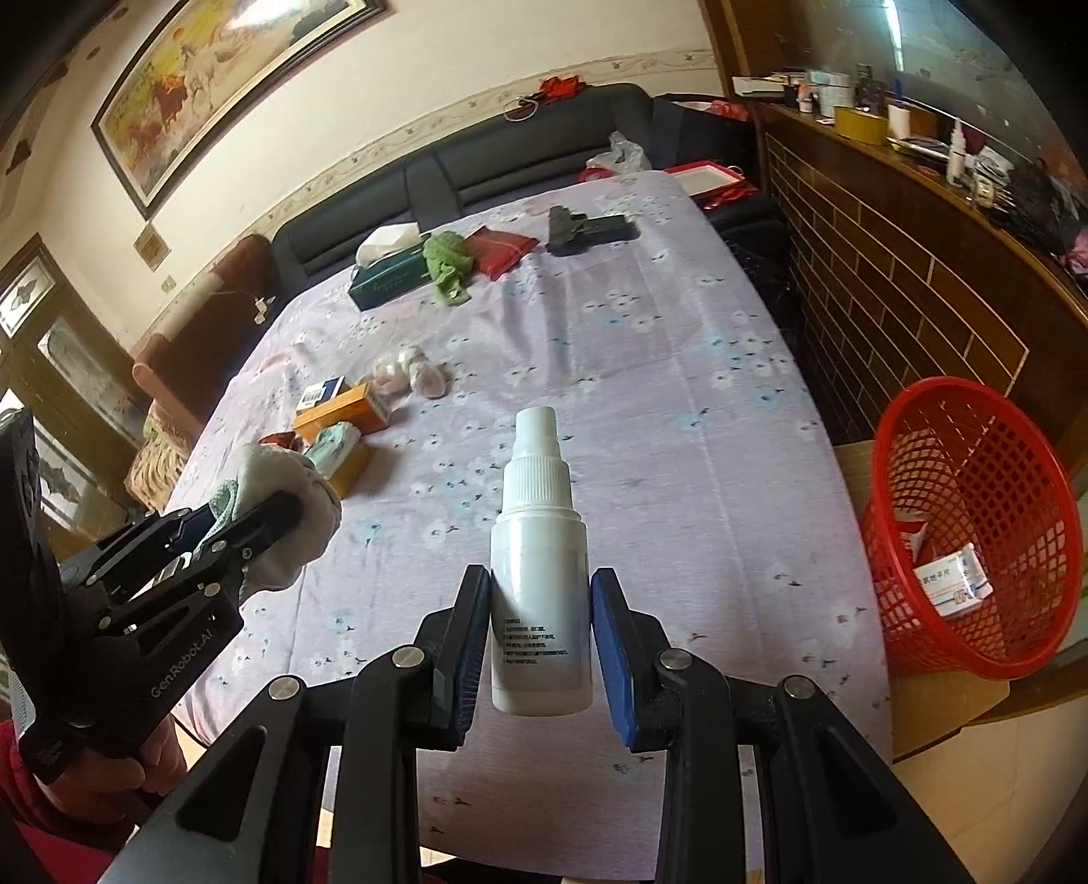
What's the depth to the orange box at (360,406) in centimeters? No need to be exact. Write numbers in words. -> Thirty-seven centimetres
Verify: width of the white spray bottle at (542,664) > 1.2 centimetres? Answer yes or no. -> Yes
Which of the two, the white spray bottle at (542,664) or the red packet at (496,249), is further from the camera? -> The red packet
